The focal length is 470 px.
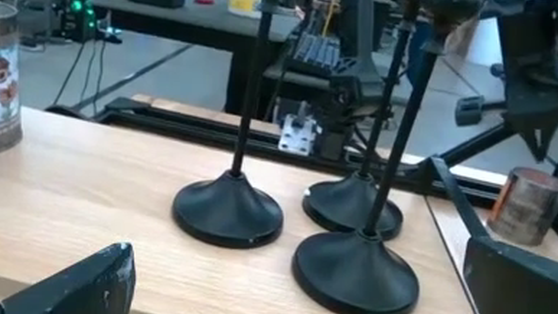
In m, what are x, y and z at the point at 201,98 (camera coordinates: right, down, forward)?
(-0.540, -0.399, 3.210)

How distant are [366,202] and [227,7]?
3.702 ft

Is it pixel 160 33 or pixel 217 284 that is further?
pixel 160 33

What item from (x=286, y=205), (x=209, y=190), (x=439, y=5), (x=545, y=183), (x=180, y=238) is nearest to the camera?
(x=439, y=5)

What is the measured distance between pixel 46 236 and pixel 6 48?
13.3 centimetres

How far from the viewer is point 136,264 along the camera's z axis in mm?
223

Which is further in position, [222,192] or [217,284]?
[222,192]

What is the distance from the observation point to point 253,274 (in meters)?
0.235

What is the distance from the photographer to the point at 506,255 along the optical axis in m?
0.092

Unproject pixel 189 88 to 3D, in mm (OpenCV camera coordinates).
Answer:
(-649, -491, 3362)

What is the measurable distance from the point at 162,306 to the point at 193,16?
3.358ft

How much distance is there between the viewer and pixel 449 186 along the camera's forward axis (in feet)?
1.036

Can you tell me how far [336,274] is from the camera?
9.12 inches

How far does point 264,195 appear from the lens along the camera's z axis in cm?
29.5

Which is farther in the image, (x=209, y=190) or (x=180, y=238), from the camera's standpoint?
(x=209, y=190)

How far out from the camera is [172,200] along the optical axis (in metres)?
0.287

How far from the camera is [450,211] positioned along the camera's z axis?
36.0cm

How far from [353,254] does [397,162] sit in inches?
2.05

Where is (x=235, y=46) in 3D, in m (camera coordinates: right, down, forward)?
(-0.102, -0.255, 1.090)

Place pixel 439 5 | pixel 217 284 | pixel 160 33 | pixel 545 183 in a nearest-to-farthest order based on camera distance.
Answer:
1. pixel 439 5
2. pixel 217 284
3. pixel 545 183
4. pixel 160 33

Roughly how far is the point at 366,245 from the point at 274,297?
54mm

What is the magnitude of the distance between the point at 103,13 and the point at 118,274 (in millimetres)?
1176

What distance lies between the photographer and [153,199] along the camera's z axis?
28.4 centimetres
